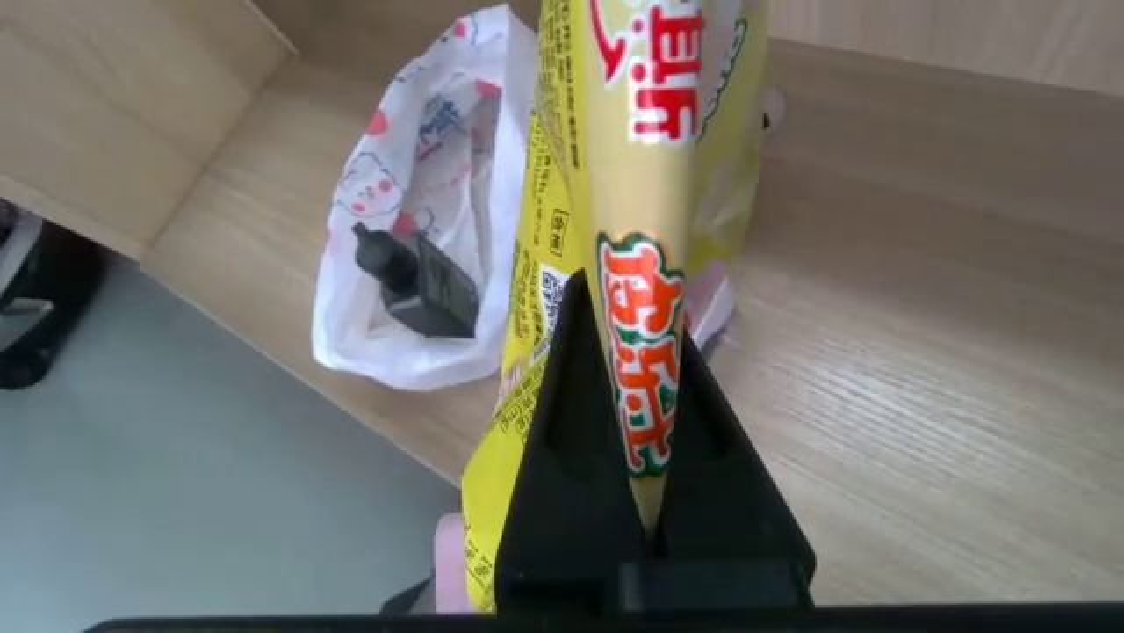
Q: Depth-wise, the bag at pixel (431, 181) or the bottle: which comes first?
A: The bottle.
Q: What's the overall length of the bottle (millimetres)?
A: ~123 mm.
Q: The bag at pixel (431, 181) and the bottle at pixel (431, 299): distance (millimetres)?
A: ~189 mm.
